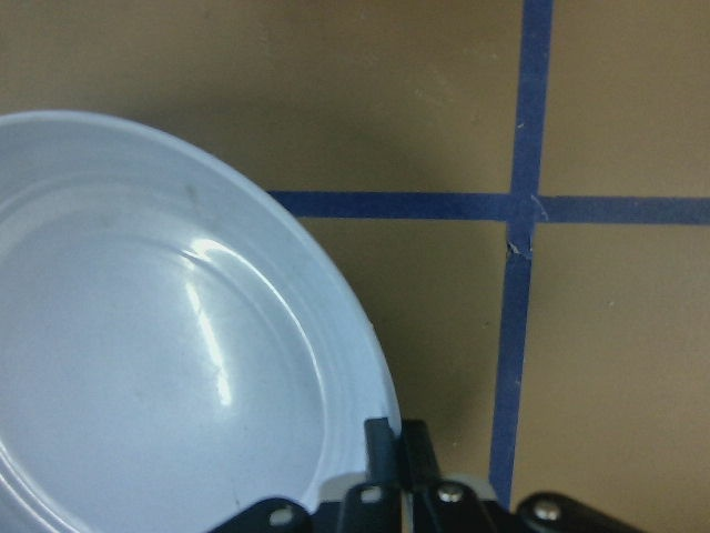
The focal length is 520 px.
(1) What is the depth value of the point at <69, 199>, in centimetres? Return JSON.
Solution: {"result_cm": 17.8}
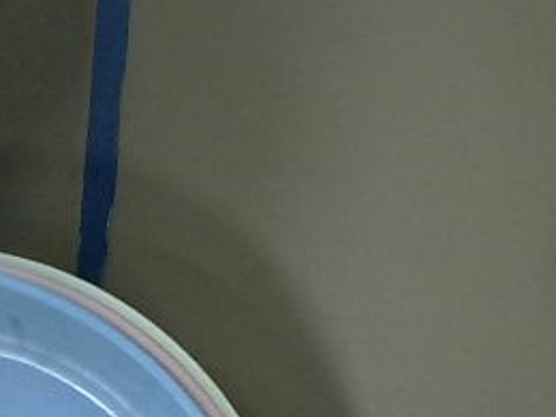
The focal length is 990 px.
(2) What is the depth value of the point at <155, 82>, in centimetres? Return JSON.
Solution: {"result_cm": 29.1}
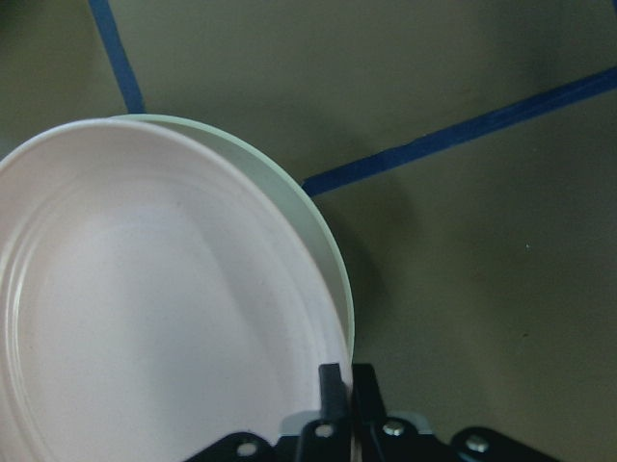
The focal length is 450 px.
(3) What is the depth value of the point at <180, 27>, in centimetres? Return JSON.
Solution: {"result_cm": 23.1}
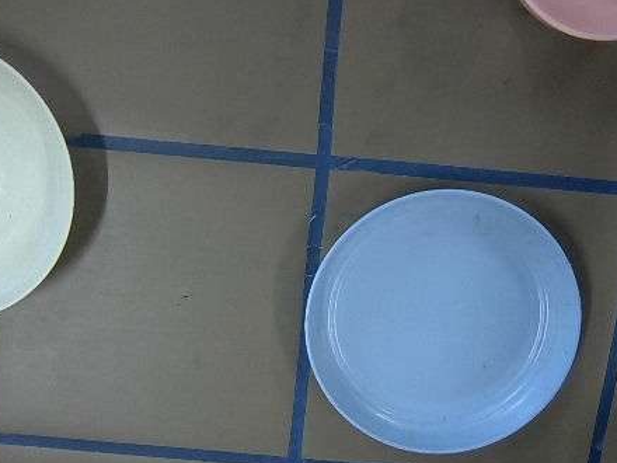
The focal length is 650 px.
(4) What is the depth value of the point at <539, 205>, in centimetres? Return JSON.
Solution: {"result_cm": 48.1}
